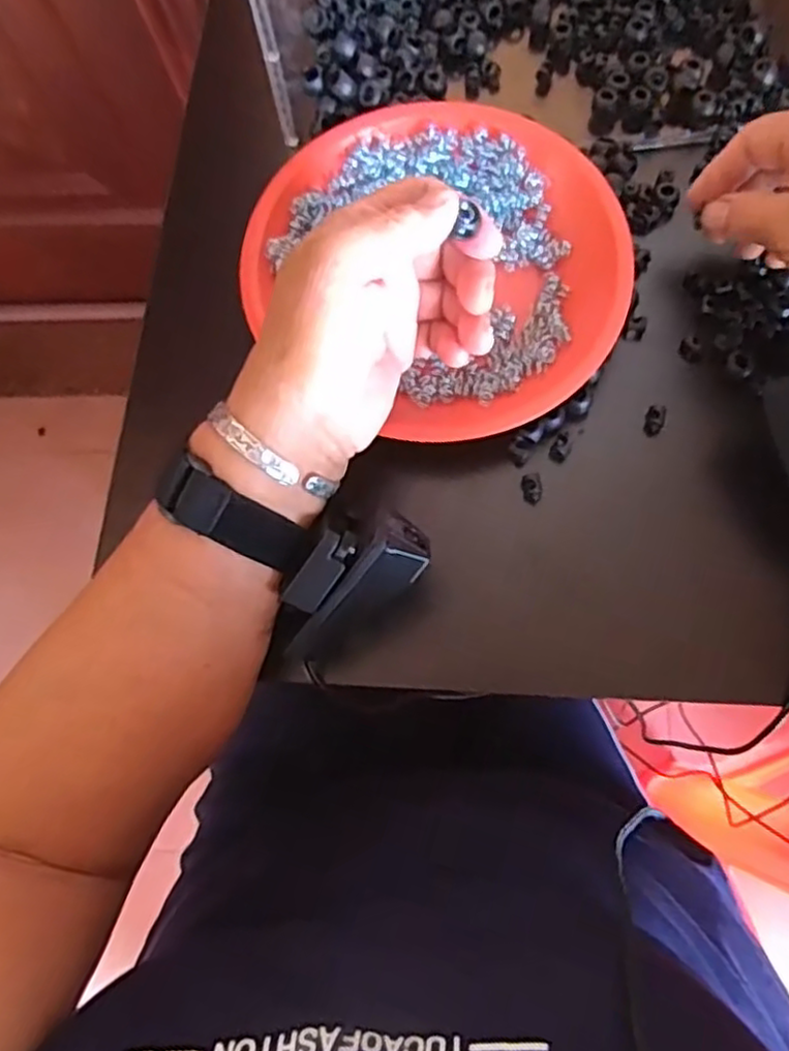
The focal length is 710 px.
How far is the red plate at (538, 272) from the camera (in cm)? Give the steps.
Edges: (238, 272), (633, 272)
True size ≈ 20.8 cm
Apparent size = 633 - 238 = 395 px
Depth = focal length * true size / apparent size = 710 * 20.8 / 395 = 37.4 cm
